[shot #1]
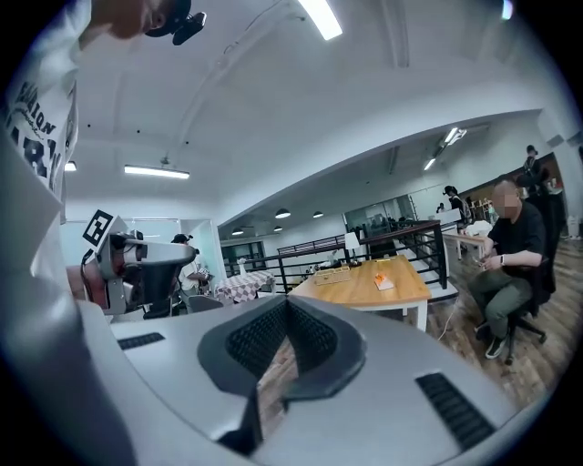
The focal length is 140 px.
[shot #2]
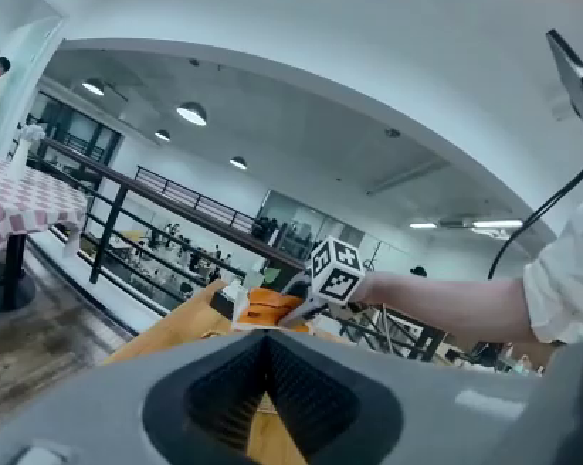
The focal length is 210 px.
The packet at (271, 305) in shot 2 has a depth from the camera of 0.39 m.
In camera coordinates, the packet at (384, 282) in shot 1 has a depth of 0.73 m.
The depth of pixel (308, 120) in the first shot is 2.15 m.
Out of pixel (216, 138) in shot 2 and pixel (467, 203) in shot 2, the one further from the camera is pixel (216, 138) in shot 2.
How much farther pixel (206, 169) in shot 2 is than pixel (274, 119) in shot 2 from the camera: 2.05 m.
